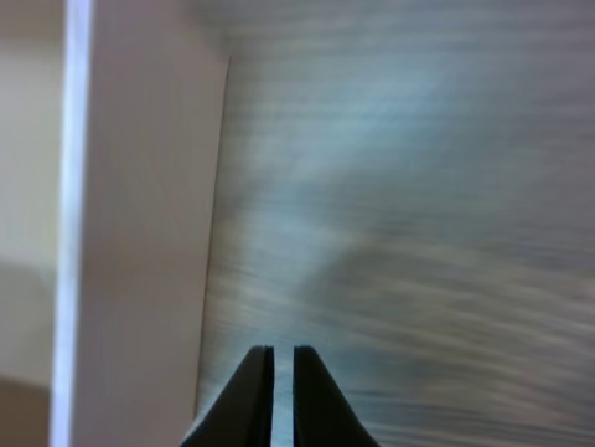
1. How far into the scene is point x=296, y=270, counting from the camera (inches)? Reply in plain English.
The distance between the lens and point x=296, y=270 is 7.3 in.
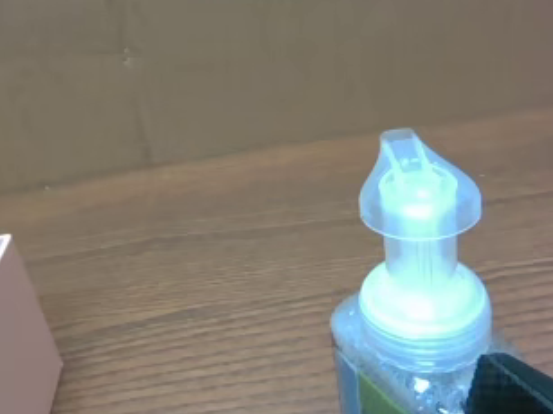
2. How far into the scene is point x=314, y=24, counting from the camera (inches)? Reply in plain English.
The distance between the lens and point x=314, y=24 is 22.4 in.
